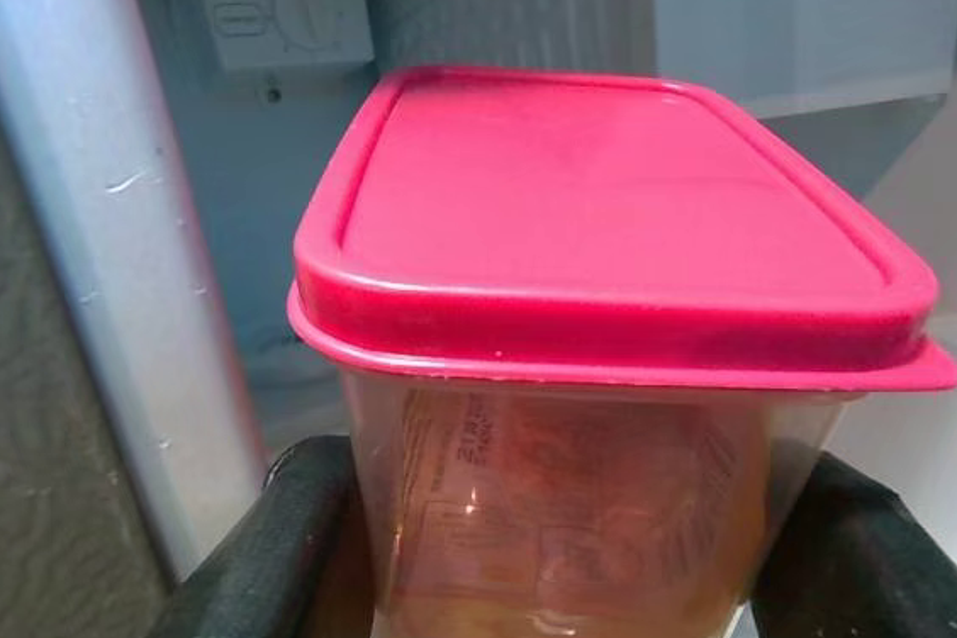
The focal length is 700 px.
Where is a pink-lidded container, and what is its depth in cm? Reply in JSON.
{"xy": [598, 307], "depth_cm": 5.7}
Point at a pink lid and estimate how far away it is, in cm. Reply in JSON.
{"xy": [508, 226], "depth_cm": 7.2}
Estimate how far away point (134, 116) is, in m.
0.081
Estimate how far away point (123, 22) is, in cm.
7.8
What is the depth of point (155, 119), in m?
0.082
